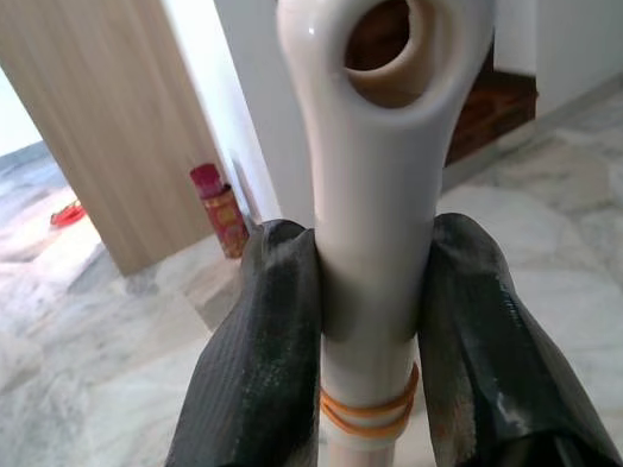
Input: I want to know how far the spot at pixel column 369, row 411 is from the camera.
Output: approx. 10.4 centimeters
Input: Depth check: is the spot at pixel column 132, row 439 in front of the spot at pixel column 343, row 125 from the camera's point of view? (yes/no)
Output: no
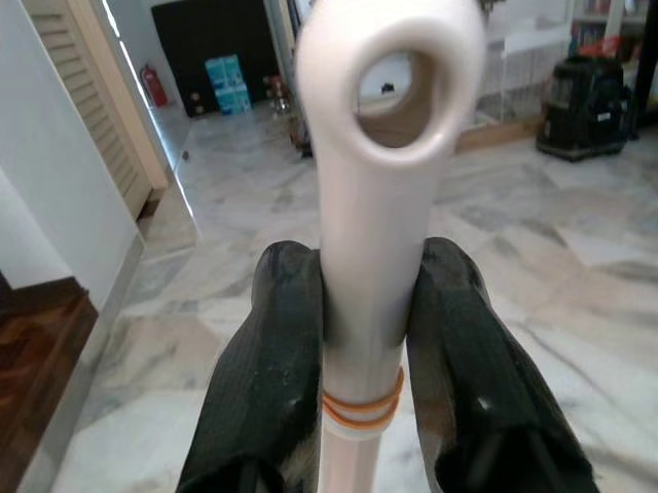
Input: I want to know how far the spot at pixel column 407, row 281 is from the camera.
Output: approx. 8.4 centimeters
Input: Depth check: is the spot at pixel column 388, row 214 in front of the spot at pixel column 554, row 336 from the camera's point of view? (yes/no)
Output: yes
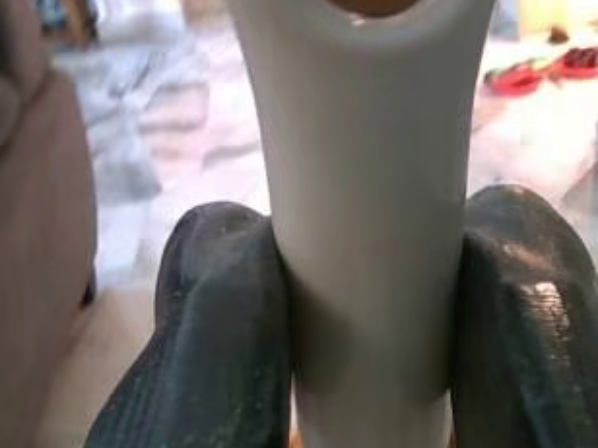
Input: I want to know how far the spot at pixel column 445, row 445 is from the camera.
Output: approx. 10.3 centimeters
